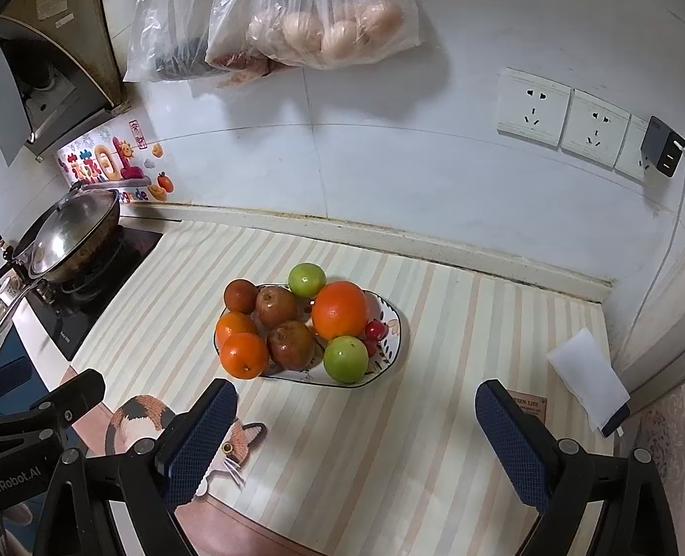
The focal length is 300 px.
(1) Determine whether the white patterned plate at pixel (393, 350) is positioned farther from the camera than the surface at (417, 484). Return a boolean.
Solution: true
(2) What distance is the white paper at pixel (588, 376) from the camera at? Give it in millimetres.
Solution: roughly 317mm
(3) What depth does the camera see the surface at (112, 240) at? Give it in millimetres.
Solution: roughly 568mm
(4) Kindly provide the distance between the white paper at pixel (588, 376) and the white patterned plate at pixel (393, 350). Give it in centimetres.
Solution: roughly 30cm
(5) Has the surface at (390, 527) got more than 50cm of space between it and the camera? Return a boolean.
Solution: false
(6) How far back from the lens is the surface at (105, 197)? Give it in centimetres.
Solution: roughly 55cm
